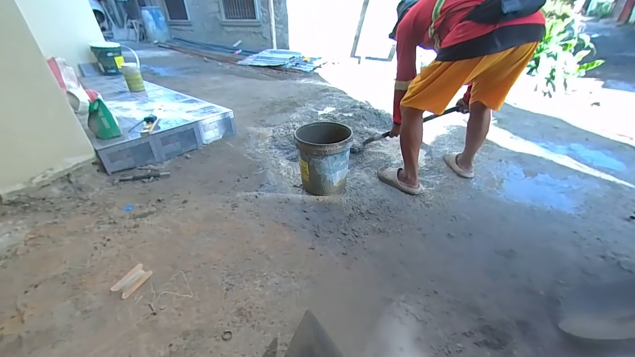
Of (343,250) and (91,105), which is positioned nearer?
(343,250)

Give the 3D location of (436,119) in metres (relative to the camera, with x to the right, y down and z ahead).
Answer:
(1.029, -0.507, 2.320)

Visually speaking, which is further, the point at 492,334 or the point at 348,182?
the point at 348,182

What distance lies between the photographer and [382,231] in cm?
125.7

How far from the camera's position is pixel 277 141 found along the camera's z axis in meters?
2.031

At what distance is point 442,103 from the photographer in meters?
1.201

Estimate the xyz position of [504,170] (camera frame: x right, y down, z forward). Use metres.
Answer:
(1.162, -0.048, 1.671)

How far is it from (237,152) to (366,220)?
1086 millimetres

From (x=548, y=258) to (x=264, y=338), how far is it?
1162 mm

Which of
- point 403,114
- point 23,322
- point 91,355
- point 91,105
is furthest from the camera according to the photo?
point 91,105

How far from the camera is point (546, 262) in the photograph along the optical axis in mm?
1094

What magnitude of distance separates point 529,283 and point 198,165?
1.822 m

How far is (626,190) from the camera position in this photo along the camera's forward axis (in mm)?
1490

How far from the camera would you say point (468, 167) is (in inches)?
63.12

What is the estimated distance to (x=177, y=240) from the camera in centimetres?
112.7

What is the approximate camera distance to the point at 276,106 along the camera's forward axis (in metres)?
2.797

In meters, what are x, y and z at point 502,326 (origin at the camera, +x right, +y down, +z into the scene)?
(0.593, 0.474, 0.862)

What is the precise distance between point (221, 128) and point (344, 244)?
4.600 ft

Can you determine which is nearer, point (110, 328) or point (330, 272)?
point (110, 328)

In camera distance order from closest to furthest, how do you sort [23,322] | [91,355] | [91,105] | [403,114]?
1. [91,355]
2. [23,322]
3. [403,114]
4. [91,105]

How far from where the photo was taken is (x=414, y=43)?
1385mm

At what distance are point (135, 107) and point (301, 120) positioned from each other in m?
1.412

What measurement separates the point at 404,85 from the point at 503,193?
81.0cm
